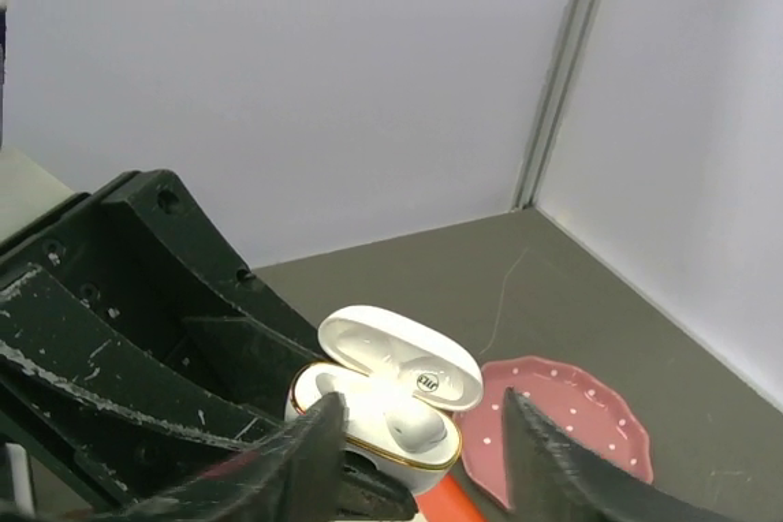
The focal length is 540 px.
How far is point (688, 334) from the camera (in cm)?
69.6
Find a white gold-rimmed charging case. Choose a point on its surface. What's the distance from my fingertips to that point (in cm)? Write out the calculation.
Where the fingertips would meet: at (423, 405), depth ≈ 14.9 cm
White gold-rimmed charging case: at (392, 362), depth ≈ 16.8 cm
Forward = object depth − fingertip depth = 16.8 − 14.9 = 1.9 cm
Right of the fingertips ≈ -1.0 cm
Down from the fingertips ≈ -1.1 cm
Total distance = √(forward² + right² + down²) = √(1.9² + (-1.0)² + (-1.1)²) = 2.4 cm
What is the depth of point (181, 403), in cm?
14.2
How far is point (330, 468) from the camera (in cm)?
12.2
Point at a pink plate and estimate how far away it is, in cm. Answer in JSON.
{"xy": [578, 402], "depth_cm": 56.3}
